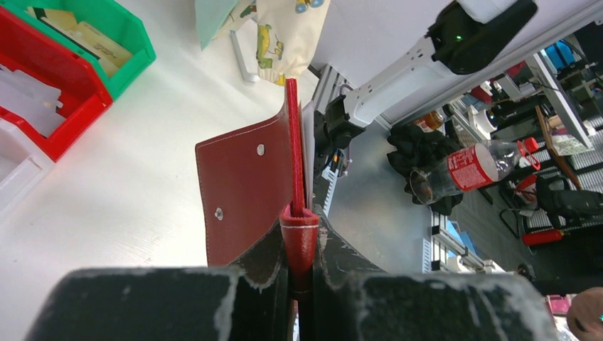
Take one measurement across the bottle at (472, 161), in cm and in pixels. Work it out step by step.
True span ≈ 10.4 cm
Opposite edges: (468, 147), (481, 187)
Span in the image = sqrt((481 - 468)^2 + (187 - 147)^2) = 42 px
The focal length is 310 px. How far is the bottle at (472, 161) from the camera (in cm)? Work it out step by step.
Depth = focal length * true span / span in the image = 310 * 10.4 / 42 = 76.8 cm
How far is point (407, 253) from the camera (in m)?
0.796
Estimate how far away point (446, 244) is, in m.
0.917
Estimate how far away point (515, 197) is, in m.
4.139
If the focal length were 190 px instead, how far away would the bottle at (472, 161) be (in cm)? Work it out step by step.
Depth = focal length * true span / span in the image = 190 * 10.4 / 42 = 47.0 cm
